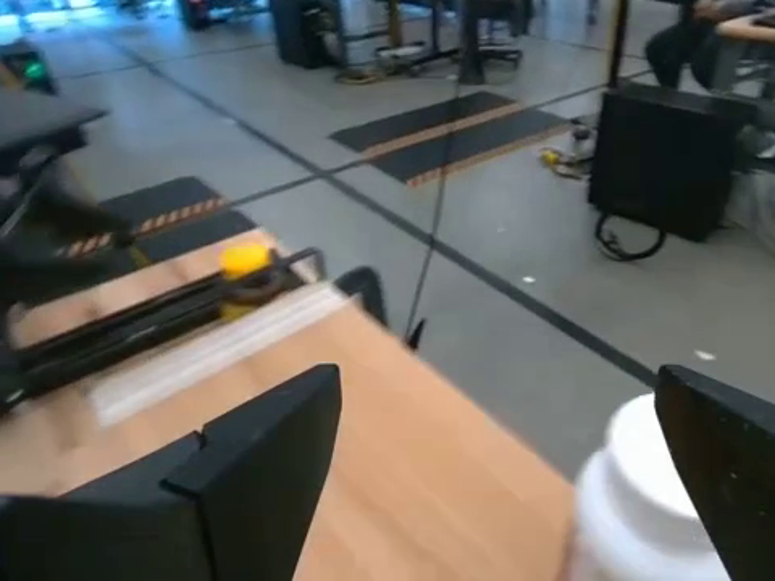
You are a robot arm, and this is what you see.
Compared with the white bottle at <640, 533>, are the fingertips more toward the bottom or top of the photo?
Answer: Top
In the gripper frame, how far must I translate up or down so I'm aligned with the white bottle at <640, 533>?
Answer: Down 83 mm
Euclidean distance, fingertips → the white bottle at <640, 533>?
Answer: Approx. 107 mm
